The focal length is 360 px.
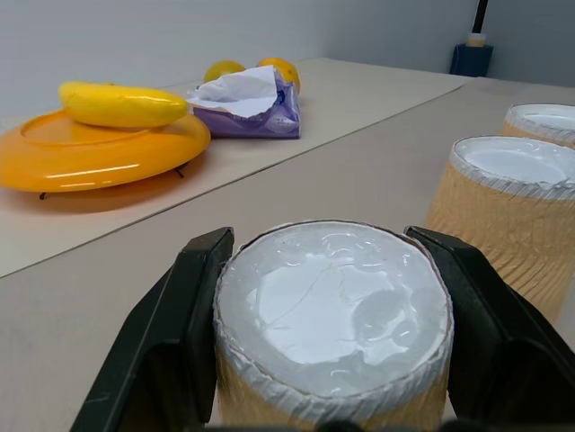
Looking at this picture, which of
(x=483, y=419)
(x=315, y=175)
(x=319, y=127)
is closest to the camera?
(x=483, y=419)

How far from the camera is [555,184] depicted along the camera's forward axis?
11.7cm

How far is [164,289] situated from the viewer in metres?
0.07

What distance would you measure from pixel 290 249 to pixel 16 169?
0.27 m

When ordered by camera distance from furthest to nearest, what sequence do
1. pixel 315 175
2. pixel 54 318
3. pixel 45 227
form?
pixel 315 175 → pixel 45 227 → pixel 54 318

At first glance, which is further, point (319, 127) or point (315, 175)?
point (319, 127)

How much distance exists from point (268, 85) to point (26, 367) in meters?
0.31

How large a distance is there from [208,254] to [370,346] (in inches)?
1.48

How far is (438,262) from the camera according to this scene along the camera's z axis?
0.08 m

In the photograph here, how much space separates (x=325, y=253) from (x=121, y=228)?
212 mm

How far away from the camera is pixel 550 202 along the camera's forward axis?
11.9 centimetres

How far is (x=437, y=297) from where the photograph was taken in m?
0.07

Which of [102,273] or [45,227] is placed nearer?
[102,273]

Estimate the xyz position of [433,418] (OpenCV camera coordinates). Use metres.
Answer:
(0.026, 0.036, 0.063)

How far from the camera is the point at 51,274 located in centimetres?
20.9

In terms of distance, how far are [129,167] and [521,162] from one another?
248 millimetres

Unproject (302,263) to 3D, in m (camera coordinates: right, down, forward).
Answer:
(0.003, 0.009, 0.076)

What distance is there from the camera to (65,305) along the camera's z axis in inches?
7.37

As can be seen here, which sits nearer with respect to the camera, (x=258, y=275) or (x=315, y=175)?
(x=258, y=275)

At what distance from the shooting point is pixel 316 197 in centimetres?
28.1

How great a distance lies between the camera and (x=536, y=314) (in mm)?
61

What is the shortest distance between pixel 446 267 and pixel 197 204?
0.750ft

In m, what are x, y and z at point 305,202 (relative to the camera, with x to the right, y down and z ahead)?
(0.014, -0.014, 0.275)
